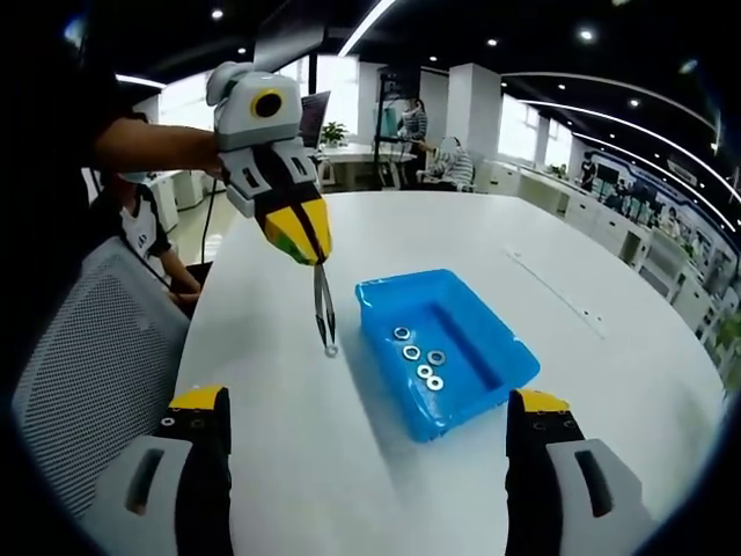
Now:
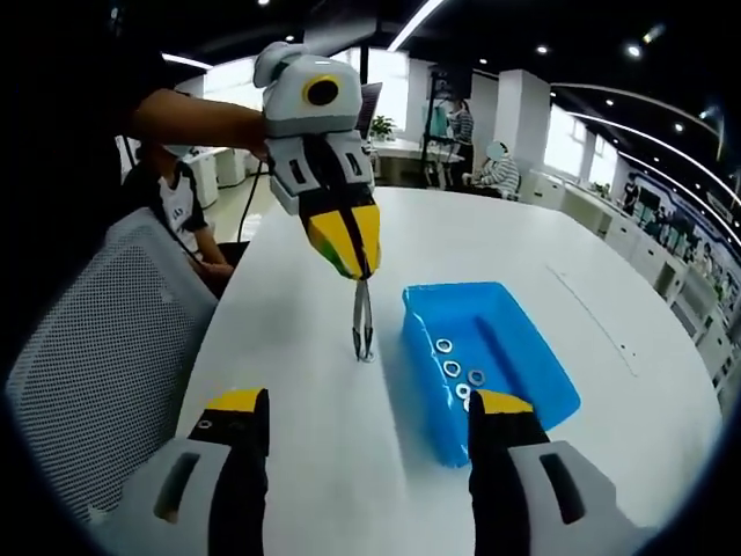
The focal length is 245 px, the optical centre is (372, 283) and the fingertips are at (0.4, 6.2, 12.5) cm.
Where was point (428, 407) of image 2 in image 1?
[392, 391]
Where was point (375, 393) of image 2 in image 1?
[343, 385]
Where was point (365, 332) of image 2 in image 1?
[328, 318]
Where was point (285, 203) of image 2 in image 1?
[242, 207]
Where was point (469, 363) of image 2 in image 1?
[427, 345]
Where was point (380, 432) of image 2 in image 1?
[350, 420]
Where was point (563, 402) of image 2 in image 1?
[523, 369]
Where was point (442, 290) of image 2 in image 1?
[394, 282]
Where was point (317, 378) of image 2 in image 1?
[285, 378]
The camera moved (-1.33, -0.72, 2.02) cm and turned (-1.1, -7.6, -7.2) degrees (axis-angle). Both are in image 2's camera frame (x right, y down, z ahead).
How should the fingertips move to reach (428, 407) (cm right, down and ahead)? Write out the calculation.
Match in image 1: (392, 391)
Lens distortion: too large to triangulate
Depth ≈ 18.0 cm
Right of the camera ≈ 4.7 cm
Down from the camera ≈ 10.2 cm
Offset = (right, down, depth) - fingertips = (4.7, 10.2, 18.0) - (0.4, 6.2, 12.5) = (4.3, 4.0, 5.5) cm
If I closed now, would that point be between the fingertips? no
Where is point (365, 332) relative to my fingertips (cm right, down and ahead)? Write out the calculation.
Match in image 1: (328, 318)
Lens distortion: too large to triangulate
Depth ≈ 19.9 cm
Right of the camera = (x - centre x) · depth / focal length = (365 - 372) · 19.9 / 245 = -0.6 cm
Down from the camera = (y - centre y) · depth / focal length = (332 - 283) · 19.9 / 245 = 4.0 cm
Offset = (right, down, depth) - fingertips = (-0.6, 4.0, 19.9) - (0.4, 6.2, 12.5) = (-1.0, -2.2, 7.4) cm
If I closed now, would that point be between the fingertips? no
